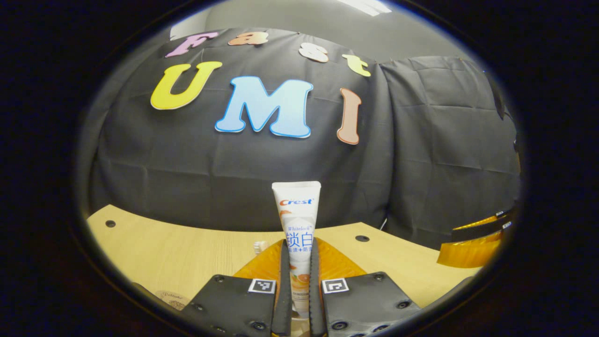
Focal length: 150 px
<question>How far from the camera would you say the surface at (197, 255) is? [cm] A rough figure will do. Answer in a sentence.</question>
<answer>By my estimate, the surface at (197, 255) is 26 cm from the camera.</answer>
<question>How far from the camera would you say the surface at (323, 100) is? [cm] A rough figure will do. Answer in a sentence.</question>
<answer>By my estimate, the surface at (323, 100) is 70 cm from the camera.</answer>
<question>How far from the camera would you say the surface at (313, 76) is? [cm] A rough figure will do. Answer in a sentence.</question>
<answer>By my estimate, the surface at (313, 76) is 70 cm from the camera.</answer>
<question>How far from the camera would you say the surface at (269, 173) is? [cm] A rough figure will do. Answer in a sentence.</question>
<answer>By my estimate, the surface at (269, 173) is 60 cm from the camera.</answer>
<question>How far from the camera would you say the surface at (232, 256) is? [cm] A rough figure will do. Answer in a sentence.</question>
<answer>By my estimate, the surface at (232, 256) is 31 cm from the camera.</answer>
